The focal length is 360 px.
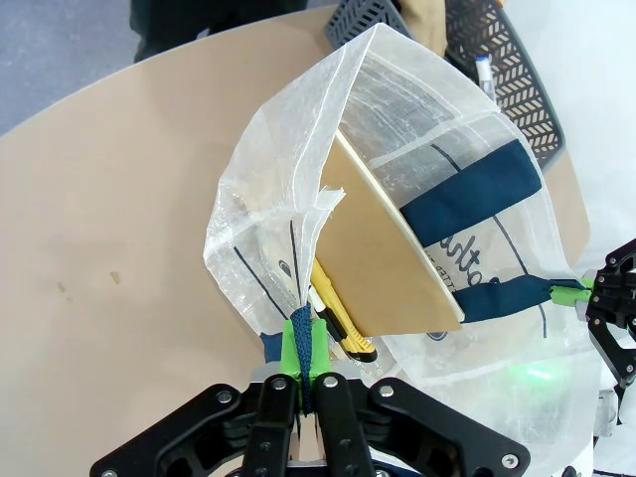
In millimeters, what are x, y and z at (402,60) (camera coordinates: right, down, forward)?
(46, -100, 175)

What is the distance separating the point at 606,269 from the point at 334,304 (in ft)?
0.84

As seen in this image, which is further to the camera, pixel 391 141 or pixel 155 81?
pixel 155 81

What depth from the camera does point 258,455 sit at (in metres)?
0.07

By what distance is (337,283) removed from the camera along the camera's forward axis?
1.137 feet

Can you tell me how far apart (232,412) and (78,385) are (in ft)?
0.97

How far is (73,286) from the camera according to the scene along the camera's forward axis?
0.29 metres

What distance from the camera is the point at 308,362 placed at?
0.384ft

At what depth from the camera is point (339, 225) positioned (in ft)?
0.94

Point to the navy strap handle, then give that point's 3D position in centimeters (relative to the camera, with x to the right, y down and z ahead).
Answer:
(307, 374), at (-0.3, 4.3, 11.2)

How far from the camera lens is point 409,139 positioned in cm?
22.0

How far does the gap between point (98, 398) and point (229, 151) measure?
0.942ft

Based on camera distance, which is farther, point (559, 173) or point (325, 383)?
point (559, 173)

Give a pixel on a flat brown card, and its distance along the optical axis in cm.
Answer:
[383,248], 27.3 cm

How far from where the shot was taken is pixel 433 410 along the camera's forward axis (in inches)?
3.49

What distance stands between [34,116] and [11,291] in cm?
17.7

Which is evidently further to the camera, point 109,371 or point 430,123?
point 109,371

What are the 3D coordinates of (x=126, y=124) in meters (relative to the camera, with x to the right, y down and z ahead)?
(-0.192, -0.119, 0.313)

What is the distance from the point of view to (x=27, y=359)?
0.848ft
